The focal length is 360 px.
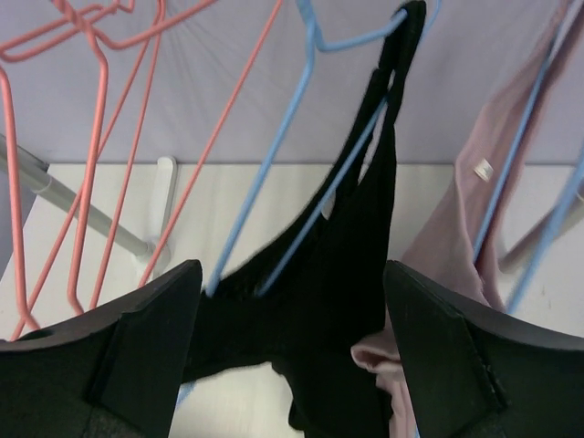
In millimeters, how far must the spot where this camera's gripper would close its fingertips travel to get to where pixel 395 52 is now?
192

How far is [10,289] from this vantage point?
2.010 ft

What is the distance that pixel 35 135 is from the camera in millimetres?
628

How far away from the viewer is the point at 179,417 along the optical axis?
1.614ft

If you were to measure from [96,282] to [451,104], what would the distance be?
589 millimetres

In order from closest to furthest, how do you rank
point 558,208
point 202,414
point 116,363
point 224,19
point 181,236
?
point 116,363 < point 558,208 < point 224,19 < point 202,414 < point 181,236

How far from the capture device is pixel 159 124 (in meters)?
0.561

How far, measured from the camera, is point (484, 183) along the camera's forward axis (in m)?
0.261

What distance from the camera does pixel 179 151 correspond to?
2.074 feet

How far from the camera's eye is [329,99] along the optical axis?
0.476 metres

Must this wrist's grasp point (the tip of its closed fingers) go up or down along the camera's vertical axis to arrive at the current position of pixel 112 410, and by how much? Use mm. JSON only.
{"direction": "down", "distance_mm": 22}

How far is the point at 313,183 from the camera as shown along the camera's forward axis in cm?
61.2

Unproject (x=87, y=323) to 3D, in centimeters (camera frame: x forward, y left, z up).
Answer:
(8.3, 4.9, -2.4)

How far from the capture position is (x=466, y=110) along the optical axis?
47.1 cm

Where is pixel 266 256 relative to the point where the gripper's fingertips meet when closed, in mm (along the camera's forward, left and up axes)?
(63, 15, -1)

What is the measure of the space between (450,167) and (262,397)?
1.504 ft

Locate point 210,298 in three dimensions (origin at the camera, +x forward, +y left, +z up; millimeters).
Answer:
(177, 42, -38)

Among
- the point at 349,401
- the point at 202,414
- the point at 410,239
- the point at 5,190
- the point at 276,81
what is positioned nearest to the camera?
the point at 349,401

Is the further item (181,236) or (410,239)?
(181,236)

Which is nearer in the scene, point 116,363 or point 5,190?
point 116,363

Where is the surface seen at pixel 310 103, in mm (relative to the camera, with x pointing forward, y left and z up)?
(485, -20, 162)

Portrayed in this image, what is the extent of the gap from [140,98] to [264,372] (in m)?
0.427

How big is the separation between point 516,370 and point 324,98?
17.89 inches

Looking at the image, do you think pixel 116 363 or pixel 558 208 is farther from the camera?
pixel 558 208

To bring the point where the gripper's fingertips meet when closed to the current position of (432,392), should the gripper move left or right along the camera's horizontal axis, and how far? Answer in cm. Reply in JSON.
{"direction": "right", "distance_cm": 4.0}

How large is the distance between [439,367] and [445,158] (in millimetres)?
546

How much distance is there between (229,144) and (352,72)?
250 millimetres
